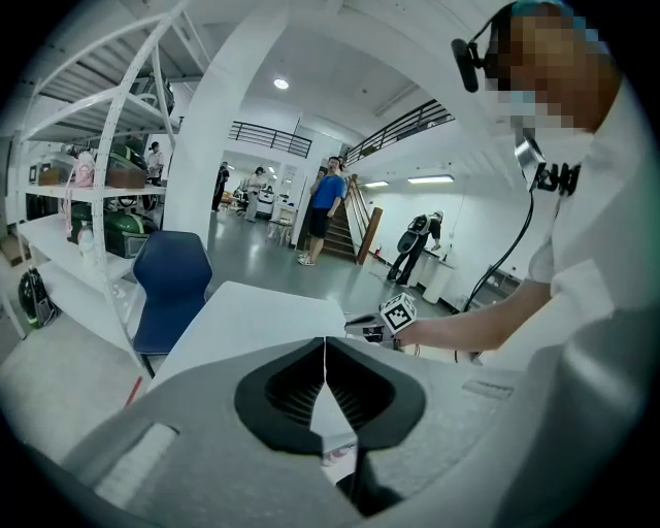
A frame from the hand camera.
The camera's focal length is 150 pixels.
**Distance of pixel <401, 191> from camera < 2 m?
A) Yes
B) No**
B) No

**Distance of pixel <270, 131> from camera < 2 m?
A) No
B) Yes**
A) No

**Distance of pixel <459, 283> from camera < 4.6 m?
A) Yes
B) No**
A) Yes

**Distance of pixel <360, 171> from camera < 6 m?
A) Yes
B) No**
A) Yes

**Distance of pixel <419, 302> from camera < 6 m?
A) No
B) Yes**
B) Yes

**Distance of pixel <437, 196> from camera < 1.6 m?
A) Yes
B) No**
B) No

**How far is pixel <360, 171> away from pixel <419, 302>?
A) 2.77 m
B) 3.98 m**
B) 3.98 m

